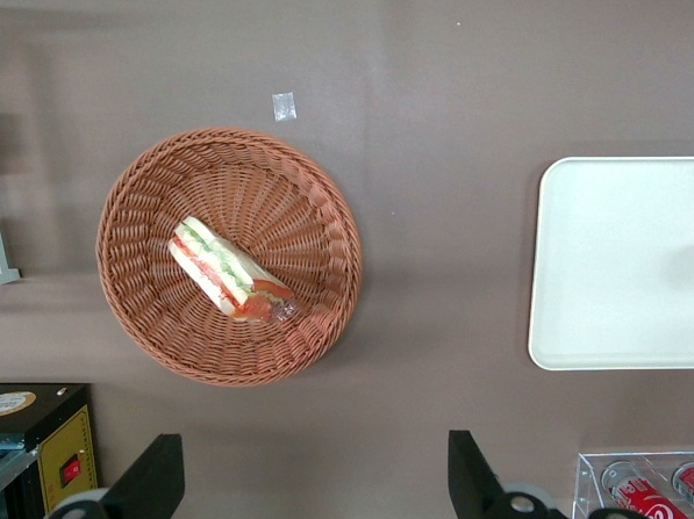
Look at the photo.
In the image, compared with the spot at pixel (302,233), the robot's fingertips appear lower.
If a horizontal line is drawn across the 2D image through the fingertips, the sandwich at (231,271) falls above it.
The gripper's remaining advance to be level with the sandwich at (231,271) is 296mm.
